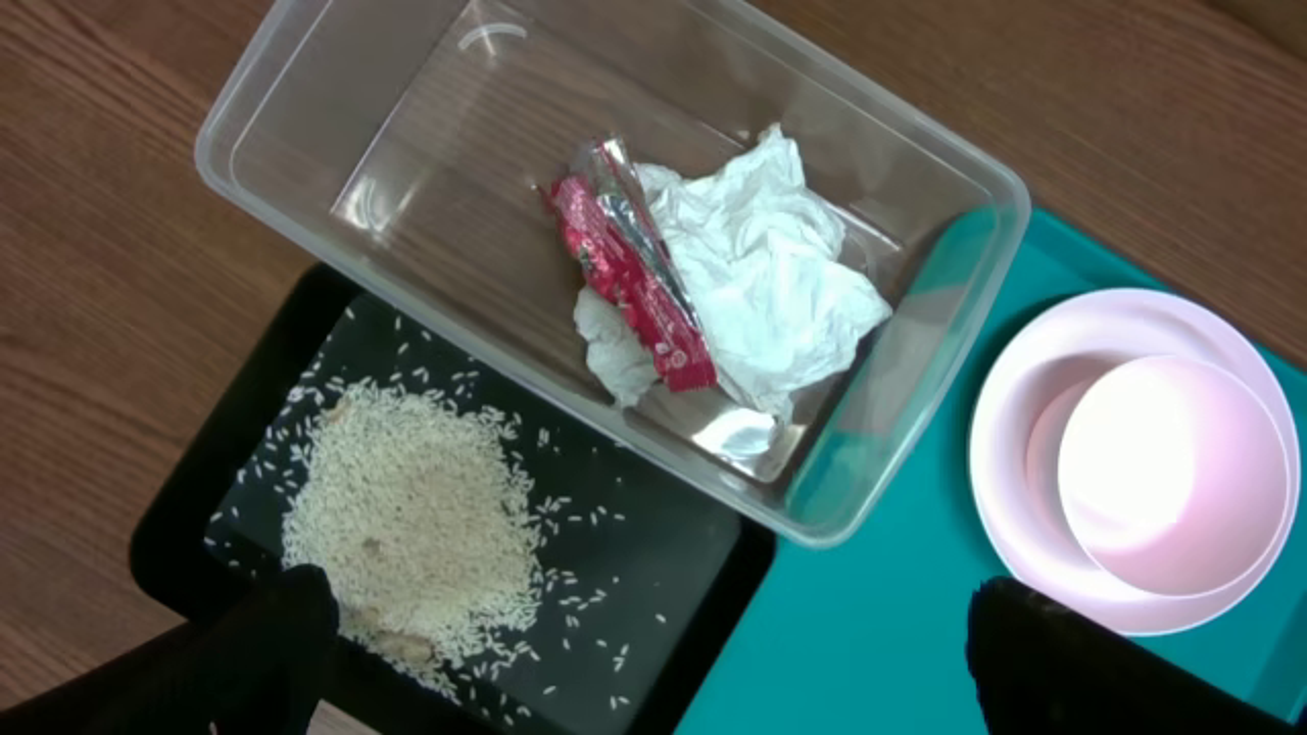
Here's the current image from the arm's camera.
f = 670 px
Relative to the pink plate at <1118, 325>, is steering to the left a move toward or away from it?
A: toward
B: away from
B: away from
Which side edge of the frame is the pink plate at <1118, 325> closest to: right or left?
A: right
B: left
A: right
